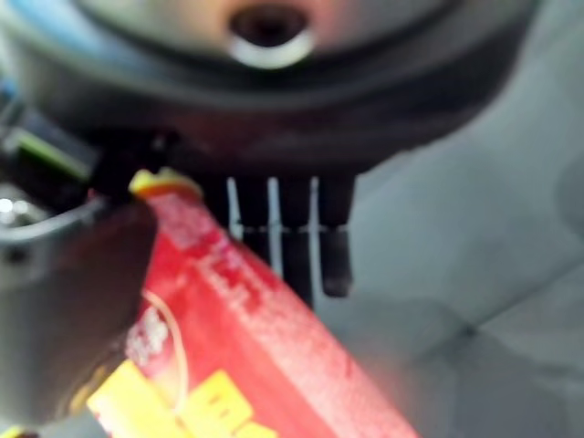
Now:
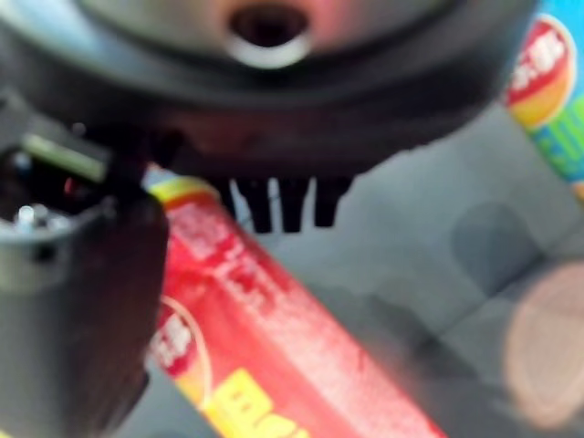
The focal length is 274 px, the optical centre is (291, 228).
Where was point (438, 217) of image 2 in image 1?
[536, 168]
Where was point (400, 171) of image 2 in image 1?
[494, 118]
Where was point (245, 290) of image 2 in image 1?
moved
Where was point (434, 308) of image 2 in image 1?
[524, 264]
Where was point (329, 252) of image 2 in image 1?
[410, 206]
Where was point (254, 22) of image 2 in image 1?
on the gripper
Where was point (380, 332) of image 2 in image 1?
[461, 286]
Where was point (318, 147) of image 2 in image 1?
on the gripper
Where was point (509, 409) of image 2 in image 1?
out of view
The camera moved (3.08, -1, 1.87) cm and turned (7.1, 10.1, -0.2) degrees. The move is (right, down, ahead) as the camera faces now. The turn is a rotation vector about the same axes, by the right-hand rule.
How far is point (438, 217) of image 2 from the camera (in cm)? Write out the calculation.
Match in image 1: (536, 168)
Lens distortion: small
With the camera's turn undone = (536, 168) rotated by (-7.1, -10.1, 0.2) degrees = (457, 209)
Shift in x = 457 - 438 = 19 px
Pixels from centre = 457 - 291 = 166 px
Depth = (focal length * move right - pixels from centre * move ahead) / shift = (274 * 3.08 - 166 * 1.87) / 19 = (843.92 - 310.42) / 19 = 533.5 / 19 = 28.1 cm
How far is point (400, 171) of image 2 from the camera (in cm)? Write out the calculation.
Match in image 1: (494, 118)
Lens distortion: small
With the camera's turn undone = (494, 118) rotated by (-7.1, -10.1, 0.2) degrees = (422, 165)
Shift in x = 422 - 400 = 22 px
Pixels from centre = 422 - 291 = 131 px
Depth = (focal length * move right - pixels from centre * move ahead) / shift = (274 * 3.08 - 131 * 1.87) / 22 = (843.92 - 244.97) / 22 = 598.95 / 22 = 27.2 cm
